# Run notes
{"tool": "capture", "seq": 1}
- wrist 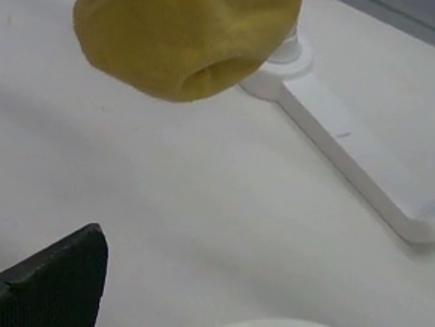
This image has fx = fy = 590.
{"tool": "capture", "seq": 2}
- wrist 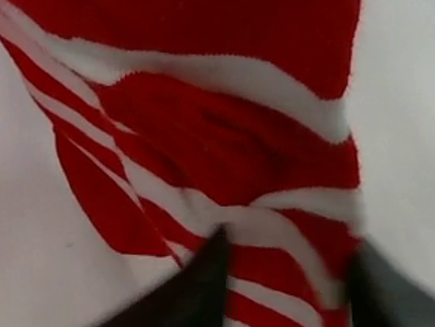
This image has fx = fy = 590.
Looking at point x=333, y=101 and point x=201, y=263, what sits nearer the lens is point x=333, y=101.
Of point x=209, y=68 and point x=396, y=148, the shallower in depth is point x=209, y=68.
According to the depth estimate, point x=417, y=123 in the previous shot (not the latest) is 442 millimeters from the camera.
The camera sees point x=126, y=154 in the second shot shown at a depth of 139 millimeters.
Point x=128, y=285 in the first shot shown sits 336 millimeters from the camera.
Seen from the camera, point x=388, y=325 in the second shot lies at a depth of 86 millimeters.
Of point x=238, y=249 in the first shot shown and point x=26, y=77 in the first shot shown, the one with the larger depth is point x=26, y=77 in the first shot shown.
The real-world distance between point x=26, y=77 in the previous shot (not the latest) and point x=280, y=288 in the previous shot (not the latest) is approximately 233 millimeters.
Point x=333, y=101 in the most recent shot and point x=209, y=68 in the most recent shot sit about 20 millimeters from each other.
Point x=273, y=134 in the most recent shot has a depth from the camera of 100 millimeters.
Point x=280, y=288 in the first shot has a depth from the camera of 342 millimeters.
